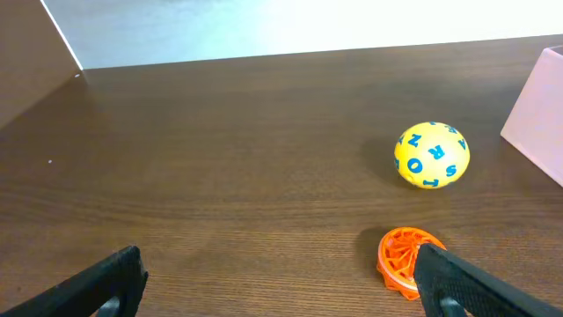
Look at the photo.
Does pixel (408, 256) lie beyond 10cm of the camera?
Yes.

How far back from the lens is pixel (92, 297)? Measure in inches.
I'd estimate 2.8in.

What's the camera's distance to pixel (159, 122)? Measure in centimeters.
Its depth is about 44.4cm.

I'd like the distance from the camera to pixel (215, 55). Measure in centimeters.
About 61.2cm from the camera.

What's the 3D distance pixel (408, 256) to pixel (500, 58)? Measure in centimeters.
Best guess: 45.4cm.

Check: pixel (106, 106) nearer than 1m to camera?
Yes.

